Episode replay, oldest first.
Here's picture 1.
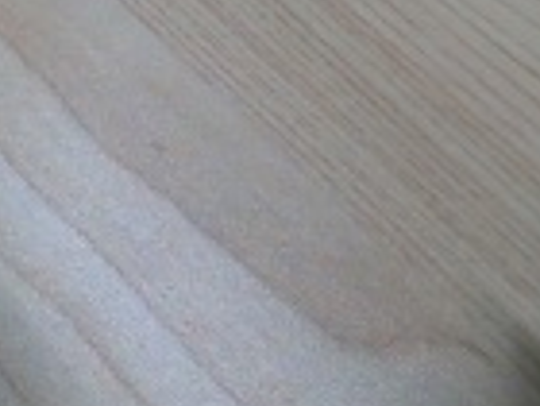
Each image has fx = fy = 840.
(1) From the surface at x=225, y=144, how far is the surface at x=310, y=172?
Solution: 0.5in
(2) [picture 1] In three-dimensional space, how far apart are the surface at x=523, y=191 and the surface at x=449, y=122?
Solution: 0.6in
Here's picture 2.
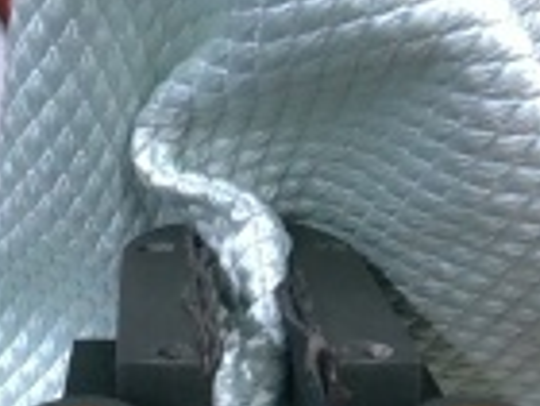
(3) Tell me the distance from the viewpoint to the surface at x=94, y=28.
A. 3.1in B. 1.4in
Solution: A
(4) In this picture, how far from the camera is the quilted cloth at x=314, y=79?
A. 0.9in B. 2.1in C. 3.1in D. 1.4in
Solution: C
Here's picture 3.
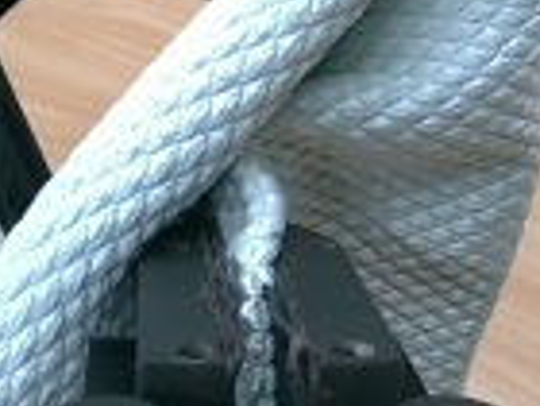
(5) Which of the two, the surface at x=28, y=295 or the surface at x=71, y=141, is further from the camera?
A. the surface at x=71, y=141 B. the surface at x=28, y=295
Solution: A
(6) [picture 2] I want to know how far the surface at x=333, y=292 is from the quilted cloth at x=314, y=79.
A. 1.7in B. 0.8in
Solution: B
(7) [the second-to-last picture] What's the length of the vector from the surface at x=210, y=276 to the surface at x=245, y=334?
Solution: 0.3in
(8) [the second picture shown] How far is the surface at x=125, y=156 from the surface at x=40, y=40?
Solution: 0.6in
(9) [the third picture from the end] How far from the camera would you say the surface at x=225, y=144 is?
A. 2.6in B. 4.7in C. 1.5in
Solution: B
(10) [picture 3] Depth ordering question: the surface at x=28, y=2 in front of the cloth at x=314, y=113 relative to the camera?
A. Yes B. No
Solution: B
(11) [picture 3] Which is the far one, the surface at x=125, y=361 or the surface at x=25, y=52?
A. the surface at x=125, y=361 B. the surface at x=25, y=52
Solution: B
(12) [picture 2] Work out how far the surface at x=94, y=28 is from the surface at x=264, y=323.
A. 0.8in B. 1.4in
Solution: B
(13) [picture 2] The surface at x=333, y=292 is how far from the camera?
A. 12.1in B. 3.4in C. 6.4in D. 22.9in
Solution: B
